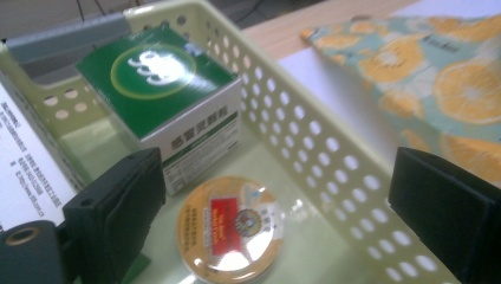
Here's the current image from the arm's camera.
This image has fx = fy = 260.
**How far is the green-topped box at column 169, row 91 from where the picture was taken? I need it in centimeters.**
16.0cm

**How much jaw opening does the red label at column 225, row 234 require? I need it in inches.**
0.6in

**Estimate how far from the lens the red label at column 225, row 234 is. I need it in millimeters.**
162mm

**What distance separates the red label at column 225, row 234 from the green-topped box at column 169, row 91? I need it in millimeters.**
96mm

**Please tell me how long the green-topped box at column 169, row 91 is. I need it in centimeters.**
11.2cm

